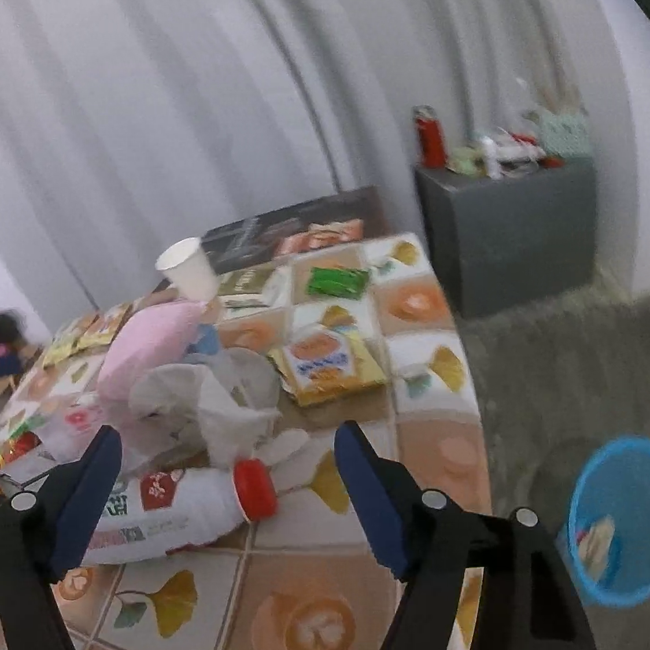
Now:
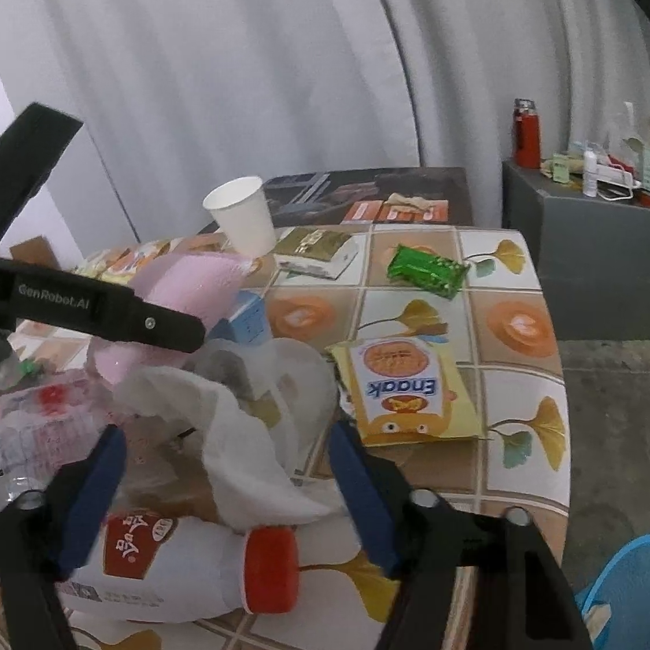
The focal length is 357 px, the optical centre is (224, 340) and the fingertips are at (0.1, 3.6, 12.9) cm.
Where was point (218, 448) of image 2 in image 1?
[207, 413]
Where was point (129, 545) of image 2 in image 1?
[157, 488]
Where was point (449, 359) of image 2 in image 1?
[356, 338]
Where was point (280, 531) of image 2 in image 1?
[255, 462]
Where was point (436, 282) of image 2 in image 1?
[344, 289]
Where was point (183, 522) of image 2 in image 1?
[189, 470]
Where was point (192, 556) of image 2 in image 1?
[201, 485]
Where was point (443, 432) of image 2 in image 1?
[356, 384]
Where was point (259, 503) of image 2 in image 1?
[238, 445]
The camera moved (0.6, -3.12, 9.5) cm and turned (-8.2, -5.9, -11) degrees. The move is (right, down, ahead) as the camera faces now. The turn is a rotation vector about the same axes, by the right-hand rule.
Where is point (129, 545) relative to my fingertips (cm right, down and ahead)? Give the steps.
Match in image 1: (157, 488)
Lens distortion: too large to triangulate
Depth by eye ≈ 12.9 cm
Right of the camera ≈ -4.0 cm
Down from the camera ≈ 8.7 cm
Offset = (right, down, depth) - fingertips = (-4.0, 8.7, 12.9) - (0.1, 3.6, 12.9) = (-4.1, 5.1, 0.0) cm
Would the fingertips close on that exact spot? no
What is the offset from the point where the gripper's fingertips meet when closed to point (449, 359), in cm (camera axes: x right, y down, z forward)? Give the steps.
Match in image 1: (356, 338)
Lens distortion: too large to triangulate
Depth by eye ≈ 20.6 cm
Right of the camera ≈ 15.1 cm
Down from the camera ≈ 1.3 cm
Offset = (right, down, depth) - fingertips = (15.1, 1.3, 20.6) - (0.1, 3.6, 12.9) = (15.0, -2.3, 7.7) cm
Would the fingertips close on that exact spot? no
